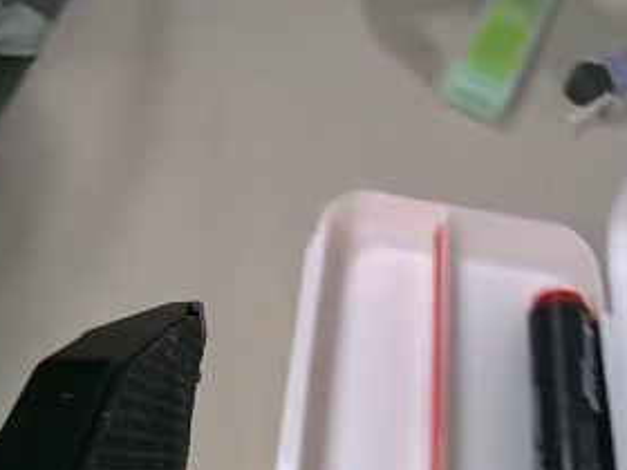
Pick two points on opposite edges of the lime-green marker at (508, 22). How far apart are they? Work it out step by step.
Physical size: about 2.5 cm
Edges: (483, 9), (541, 39)
Size in pixels = sqrt((541 - 483)^2 + (39 - 9)^2) = 65 px
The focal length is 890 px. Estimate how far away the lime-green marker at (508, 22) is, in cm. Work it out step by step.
Distance from the camera = focal length * physical size / size in pixels = 890 * 2.5 / 65 = 34.2 cm
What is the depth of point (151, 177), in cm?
27.4
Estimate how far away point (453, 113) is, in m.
0.315
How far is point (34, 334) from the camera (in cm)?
23.8
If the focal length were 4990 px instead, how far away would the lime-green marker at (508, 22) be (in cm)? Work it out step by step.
Distance from the camera = focal length * physical size / size in pixels = 4990 * 2.5 / 65 = 191.9 cm
